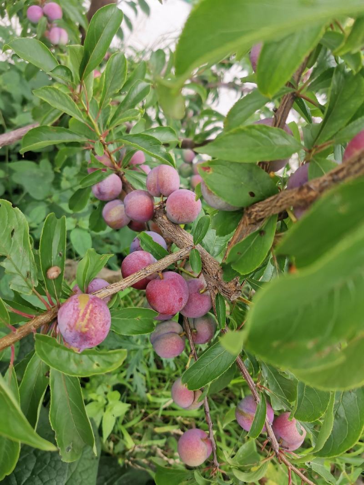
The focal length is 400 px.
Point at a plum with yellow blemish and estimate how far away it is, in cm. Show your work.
Pixel: (84, 321)
Opposite edges: (80, 351), (87, 294)
Size in the image = sqrt((87 - 80)**2 + (351 - 294)**2) = 57 px
Real size ~ 3.7 cm
Distance from the camera = focal length * real size / size in the image = 400 * 3.7 / 57 = 26.0 cm
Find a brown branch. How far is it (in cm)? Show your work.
Pixel: (266, 166)
Opposite edges: (224, 260), (305, 59)
Size in the image = sqrt((305 - 224)**2 + (260 - 59)**2) = 217 px
Real size ~ 13.5 cm
Distance from the camera = focal length * real size / size in the image = 400 * 13.5 / 217 = 24.9 cm
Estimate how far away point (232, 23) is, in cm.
16.9
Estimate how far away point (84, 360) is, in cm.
22.7
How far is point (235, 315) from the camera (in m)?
0.352
